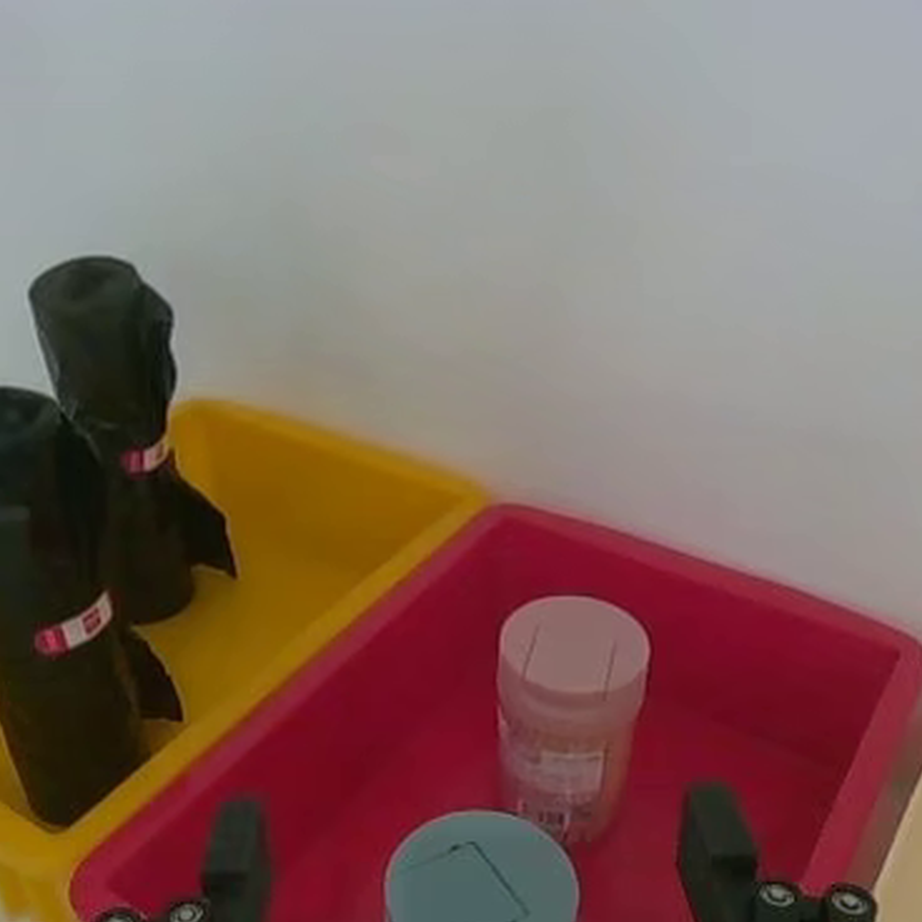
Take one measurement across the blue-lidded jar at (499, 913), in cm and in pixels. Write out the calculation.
Real size ≈ 4.7 cm
Edge pixels: (387, 913), (577, 913)
Size in the image = 577 − 387 = 190 px
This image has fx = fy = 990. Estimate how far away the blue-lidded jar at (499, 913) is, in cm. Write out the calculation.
Distance = focal length × real size / size in the image = 990 × 4.7 / 190 = 24.5 cm
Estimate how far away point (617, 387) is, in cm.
38.1
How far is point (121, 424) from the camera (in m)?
0.40
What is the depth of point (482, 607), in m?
0.42
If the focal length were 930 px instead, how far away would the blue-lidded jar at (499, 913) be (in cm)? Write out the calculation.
Distance = focal length × real size / size in the image = 930 × 4.7 / 190 = 23.0 cm
